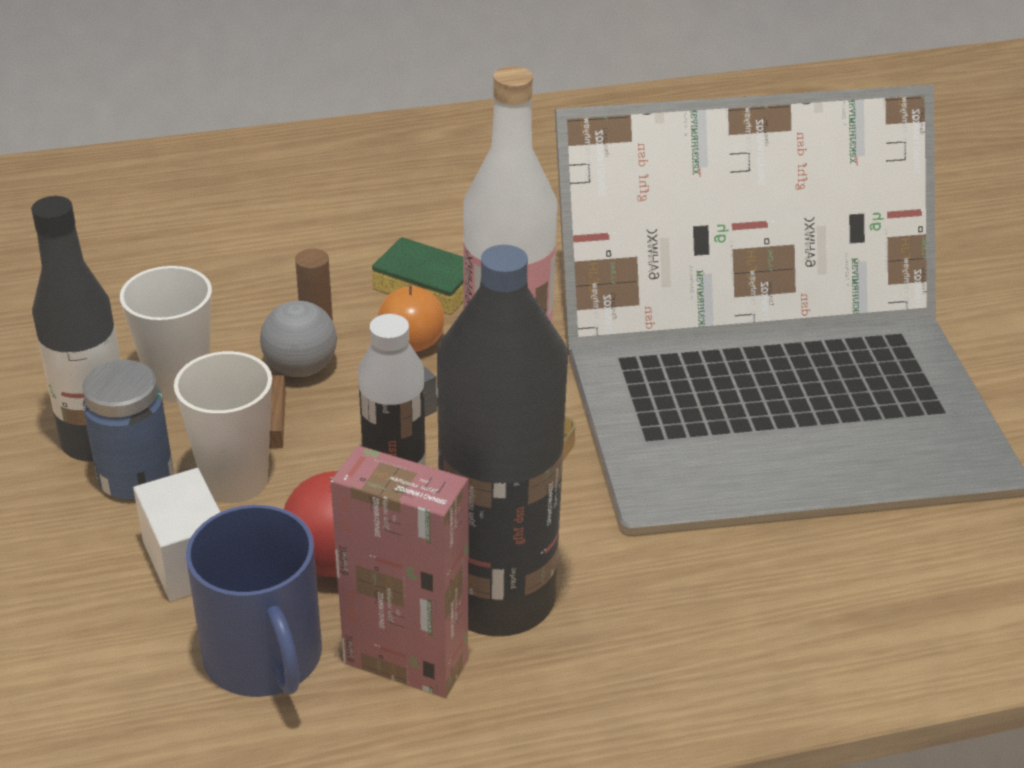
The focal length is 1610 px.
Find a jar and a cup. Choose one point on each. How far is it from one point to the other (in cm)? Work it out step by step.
Jar: at (126, 427), depth ≈ 124.3 cm
Cup: at (232, 432), depth ≈ 123.9 cm
Difference across the image ≈ 8.3 cm
Depth difference = 124.3 − 123.9 = 0.4 cm
Straight-line distance = √(difference across the image² + depth difference²) = √(8.3² + 0.4²) = 8.3 cm
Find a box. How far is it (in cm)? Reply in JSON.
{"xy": [173, 524], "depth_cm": 119.3}
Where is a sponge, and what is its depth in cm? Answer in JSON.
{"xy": [421, 271], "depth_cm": 149.9}
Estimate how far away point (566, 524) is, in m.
1.285
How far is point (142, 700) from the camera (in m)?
1.142
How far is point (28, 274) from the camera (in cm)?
153.1
